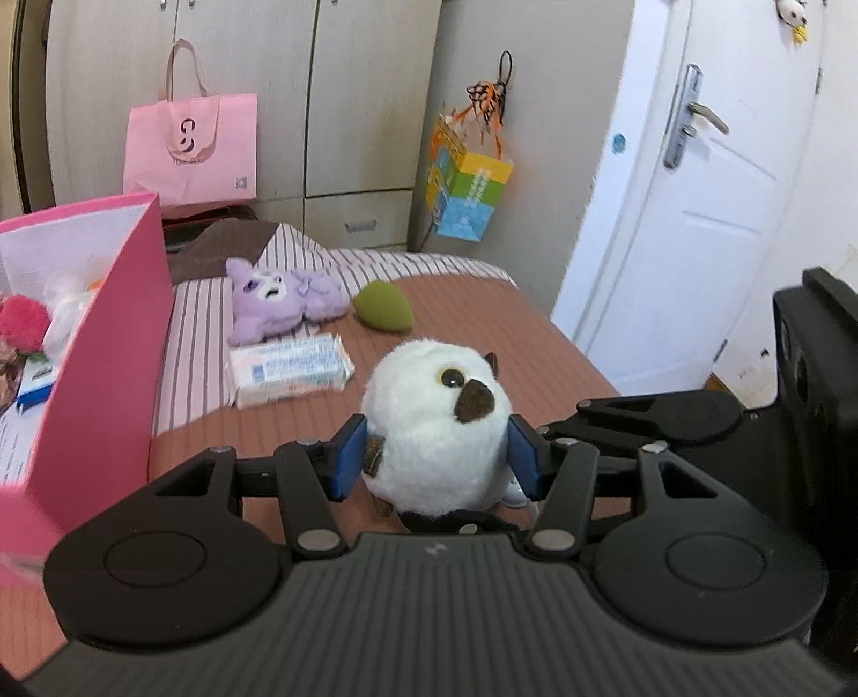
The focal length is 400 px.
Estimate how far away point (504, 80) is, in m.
0.736
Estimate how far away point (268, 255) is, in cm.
47.5
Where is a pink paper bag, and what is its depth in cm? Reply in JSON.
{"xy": [191, 150], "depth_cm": 67.5}
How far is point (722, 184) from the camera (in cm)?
70.2
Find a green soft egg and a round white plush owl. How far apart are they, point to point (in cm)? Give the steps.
Green soft egg: at (384, 311), depth ≈ 32.7 cm
Round white plush owl: at (429, 429), depth ≈ 13.4 cm
Offset in the image plane ≈ 6.3 cm
Depth offset = 32.7 - 13.4 = 19.3 cm
Straight-line distance = √(offset in the image plane² + depth offset²) = √(6.3² + 19.3²) = 20.3 cm
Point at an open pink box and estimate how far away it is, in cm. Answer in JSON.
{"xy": [97, 343], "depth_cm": 14.1}
